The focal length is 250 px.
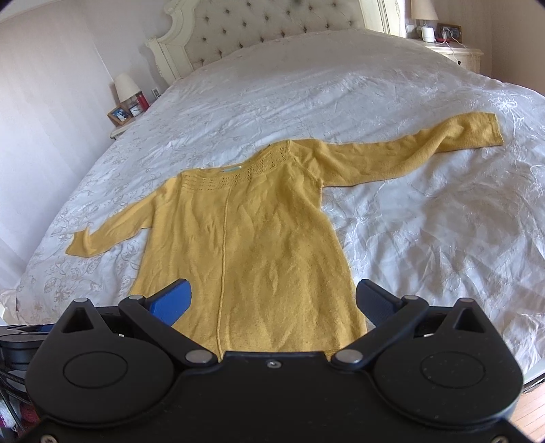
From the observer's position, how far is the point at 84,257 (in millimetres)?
525

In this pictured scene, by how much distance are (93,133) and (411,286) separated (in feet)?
6.629

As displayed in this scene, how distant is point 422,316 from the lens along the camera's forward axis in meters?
0.073

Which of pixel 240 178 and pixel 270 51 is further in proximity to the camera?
pixel 270 51

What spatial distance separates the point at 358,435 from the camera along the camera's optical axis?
0.106 ft

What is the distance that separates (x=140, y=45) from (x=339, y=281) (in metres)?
2.090

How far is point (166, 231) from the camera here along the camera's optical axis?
0.489 metres

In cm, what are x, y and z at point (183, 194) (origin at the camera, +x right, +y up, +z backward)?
(-20.5, 6.2, -55.7)

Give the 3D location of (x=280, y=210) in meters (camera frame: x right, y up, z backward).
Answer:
(0.013, 0.018, -0.430)

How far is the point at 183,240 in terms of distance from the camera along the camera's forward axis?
45.3 centimetres

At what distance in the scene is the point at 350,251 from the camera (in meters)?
0.329

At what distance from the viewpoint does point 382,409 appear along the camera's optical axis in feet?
0.123

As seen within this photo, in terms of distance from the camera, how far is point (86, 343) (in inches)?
2.03

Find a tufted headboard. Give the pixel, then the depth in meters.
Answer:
(272, 30), 1.287 meters

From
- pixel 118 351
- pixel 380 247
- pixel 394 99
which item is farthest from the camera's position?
pixel 394 99

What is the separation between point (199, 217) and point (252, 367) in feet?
1.498

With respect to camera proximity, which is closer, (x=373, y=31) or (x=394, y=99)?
(x=394, y=99)

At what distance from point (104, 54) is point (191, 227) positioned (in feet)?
6.640
